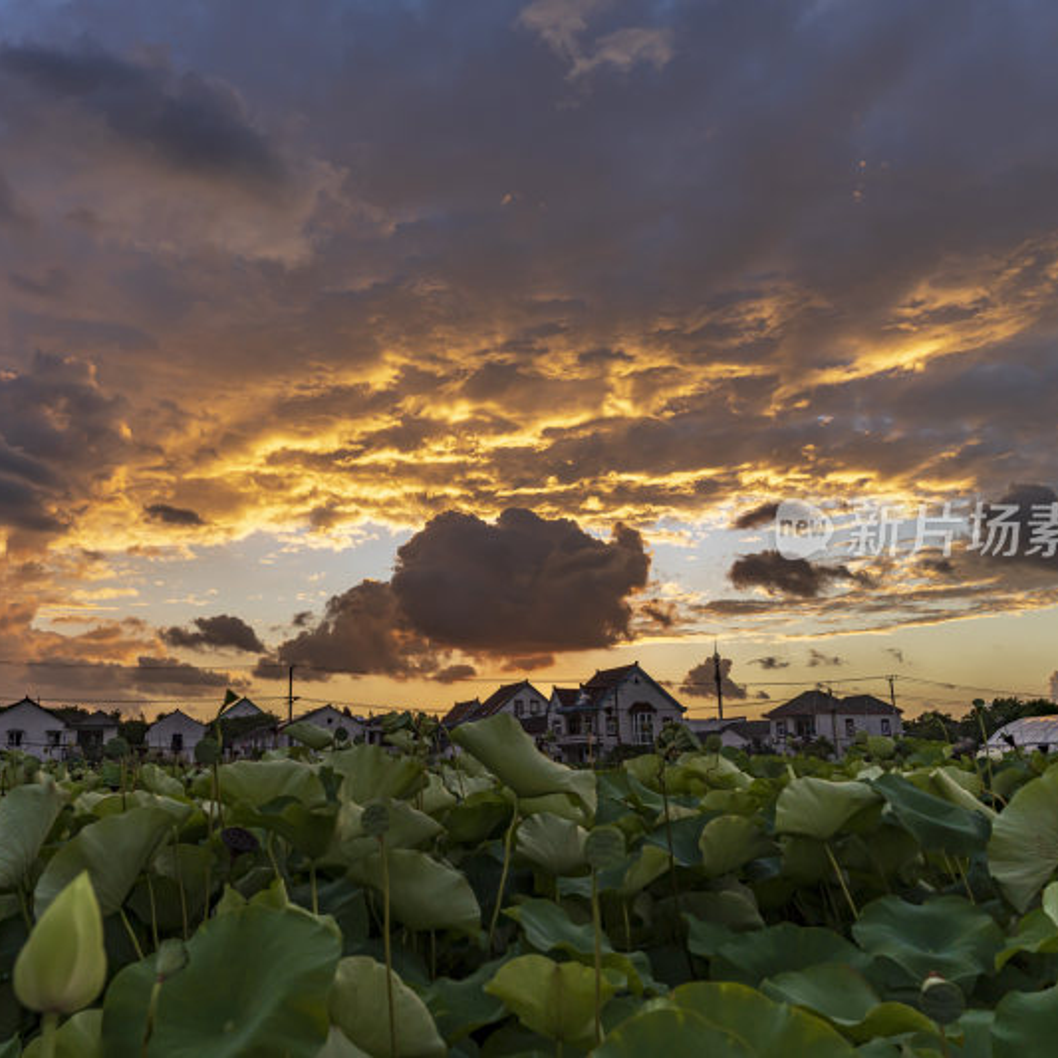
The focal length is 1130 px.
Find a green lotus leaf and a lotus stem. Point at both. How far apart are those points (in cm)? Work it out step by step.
Green lotus leaf: at (753, 1023), depth ~ 213.2 cm
Lotus stem: at (596, 957), depth ~ 222.0 cm
Gap across the image ~ 29.6 cm
Depth gap = 222.0 - 213.2 = 8.8 cm
Distance = sqrt(gap across the image**2 + depth gap**2) = sqrt(29.6**2 + 8.8**2) = 30.9 cm
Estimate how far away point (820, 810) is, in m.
2.830
